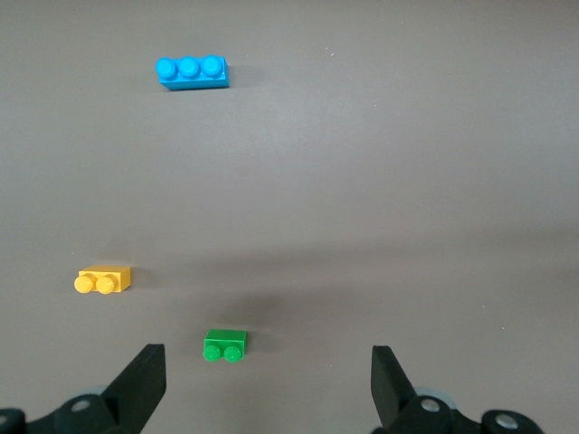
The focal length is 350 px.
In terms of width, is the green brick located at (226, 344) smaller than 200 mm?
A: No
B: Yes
B
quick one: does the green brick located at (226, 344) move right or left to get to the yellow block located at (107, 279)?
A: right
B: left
B
